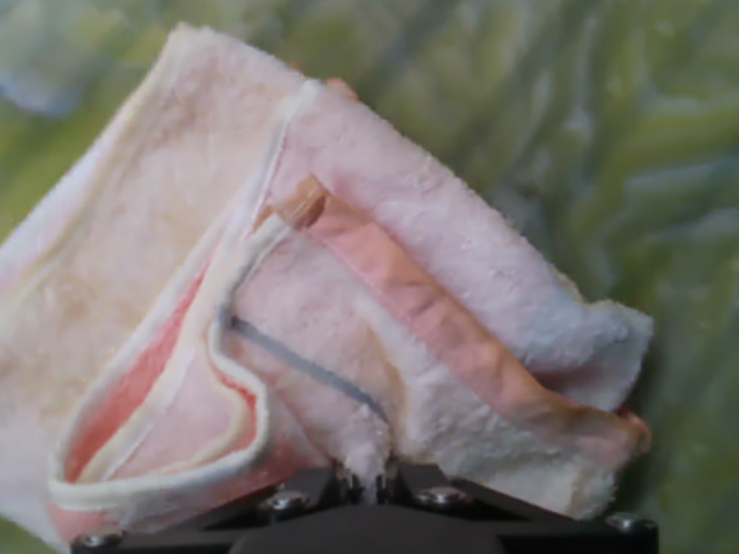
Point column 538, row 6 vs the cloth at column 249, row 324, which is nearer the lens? cloth at column 249, row 324
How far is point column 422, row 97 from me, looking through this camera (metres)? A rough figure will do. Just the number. 0.30
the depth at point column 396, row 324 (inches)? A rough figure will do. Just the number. 8
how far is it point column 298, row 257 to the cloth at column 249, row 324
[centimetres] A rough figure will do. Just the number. 2
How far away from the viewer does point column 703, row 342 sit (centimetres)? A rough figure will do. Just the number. 30
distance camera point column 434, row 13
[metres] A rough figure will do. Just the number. 0.30
